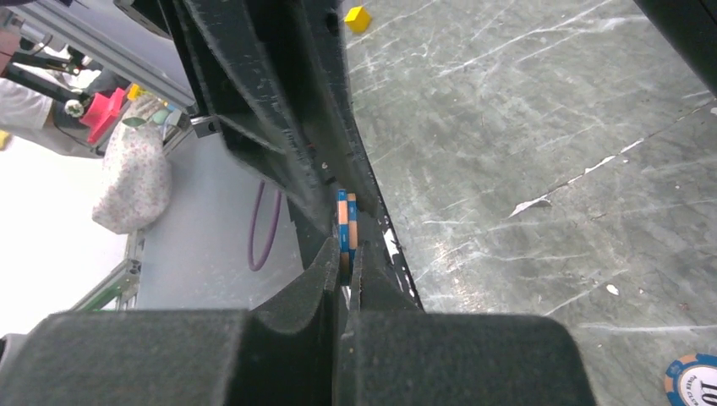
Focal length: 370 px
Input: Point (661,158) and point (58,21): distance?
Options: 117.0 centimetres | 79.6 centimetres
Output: 79.6 centimetres
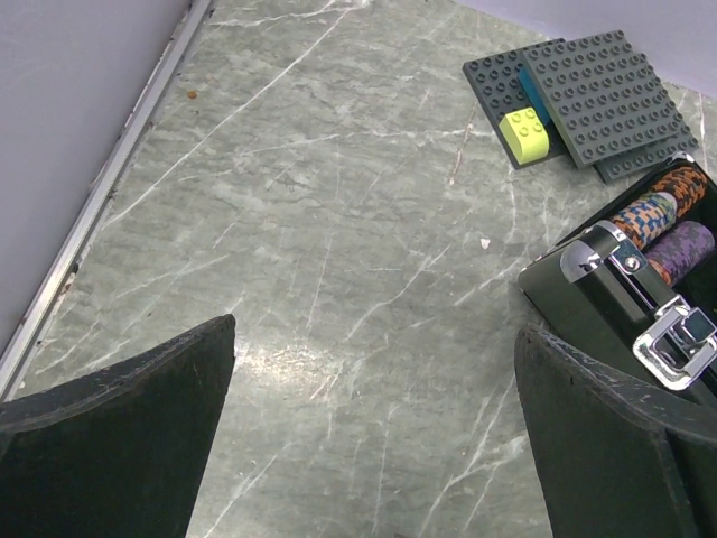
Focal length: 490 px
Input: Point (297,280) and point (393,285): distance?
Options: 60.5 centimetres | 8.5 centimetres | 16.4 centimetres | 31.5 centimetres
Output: 8.5 centimetres
